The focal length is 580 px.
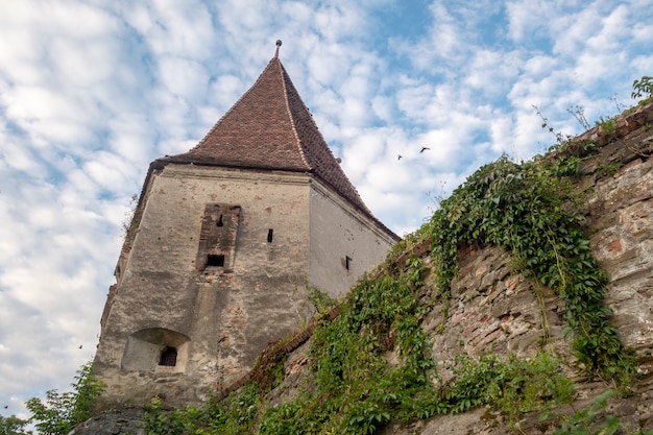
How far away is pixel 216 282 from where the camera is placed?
10523 millimetres

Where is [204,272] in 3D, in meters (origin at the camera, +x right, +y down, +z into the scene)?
(-2.23, 1.02, 10.65)

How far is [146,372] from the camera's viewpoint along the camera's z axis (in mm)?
9555

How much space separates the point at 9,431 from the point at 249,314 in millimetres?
7243

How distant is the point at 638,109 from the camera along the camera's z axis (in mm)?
4969

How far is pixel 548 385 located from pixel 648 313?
88cm

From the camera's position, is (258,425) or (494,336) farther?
(258,425)

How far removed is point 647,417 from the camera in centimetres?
367

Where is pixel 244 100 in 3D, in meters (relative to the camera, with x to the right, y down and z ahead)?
(-2.27, -3.24, 16.06)

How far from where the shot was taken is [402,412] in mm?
5312

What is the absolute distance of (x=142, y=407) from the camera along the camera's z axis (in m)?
9.10

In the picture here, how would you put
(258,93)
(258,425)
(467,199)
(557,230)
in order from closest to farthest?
(557,230) → (467,199) → (258,425) → (258,93)

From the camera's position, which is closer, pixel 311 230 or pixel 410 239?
pixel 410 239

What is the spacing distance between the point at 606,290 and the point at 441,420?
5.64 ft

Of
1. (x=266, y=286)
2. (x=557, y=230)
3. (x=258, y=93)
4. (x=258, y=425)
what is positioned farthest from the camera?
(x=258, y=93)

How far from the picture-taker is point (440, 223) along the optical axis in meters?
6.04

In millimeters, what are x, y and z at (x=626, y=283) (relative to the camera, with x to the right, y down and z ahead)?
(2255, 494, 4355)

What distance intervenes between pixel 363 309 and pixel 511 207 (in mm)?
2311

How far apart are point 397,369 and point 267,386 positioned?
3094 millimetres

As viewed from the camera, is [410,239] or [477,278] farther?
[410,239]

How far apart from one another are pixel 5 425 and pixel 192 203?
760 centimetres

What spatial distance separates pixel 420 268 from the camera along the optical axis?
6254 millimetres

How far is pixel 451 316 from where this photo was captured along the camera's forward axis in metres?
5.59
